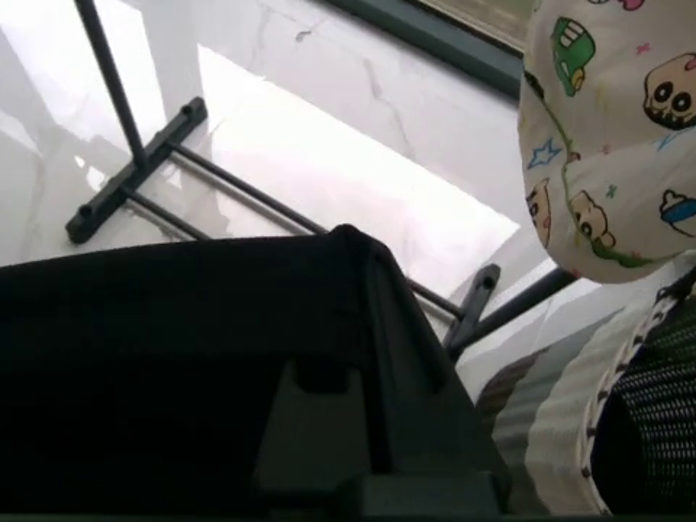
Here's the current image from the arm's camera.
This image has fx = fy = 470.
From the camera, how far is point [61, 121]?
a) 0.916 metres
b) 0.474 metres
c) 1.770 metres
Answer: a
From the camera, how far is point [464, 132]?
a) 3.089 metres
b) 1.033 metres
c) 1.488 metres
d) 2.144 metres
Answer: b
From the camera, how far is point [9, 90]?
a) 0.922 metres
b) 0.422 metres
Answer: a
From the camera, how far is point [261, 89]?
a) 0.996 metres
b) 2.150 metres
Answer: a
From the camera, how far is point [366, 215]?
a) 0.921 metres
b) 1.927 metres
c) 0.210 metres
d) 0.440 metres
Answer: a
